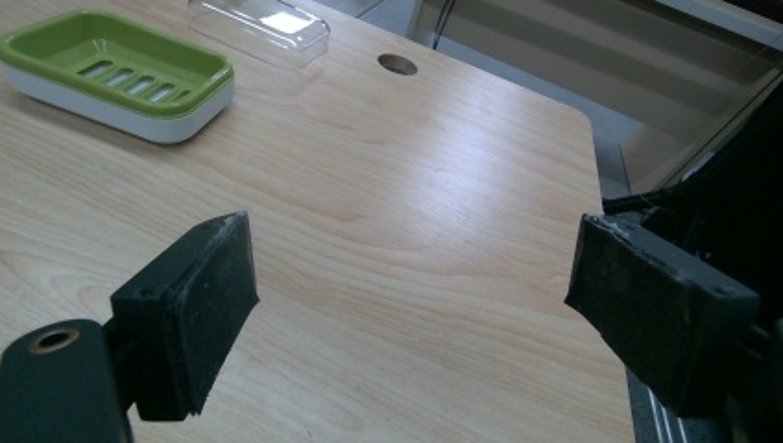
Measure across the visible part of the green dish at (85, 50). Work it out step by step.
Real span ≈ 12.6 cm
Edge pixels: (28, 27), (212, 94)
Apparent span = √((212 − 28)² + (94 − 27)²) = 196 px
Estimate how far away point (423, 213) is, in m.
0.301
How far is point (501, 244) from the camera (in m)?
0.300
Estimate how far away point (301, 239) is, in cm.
25.5
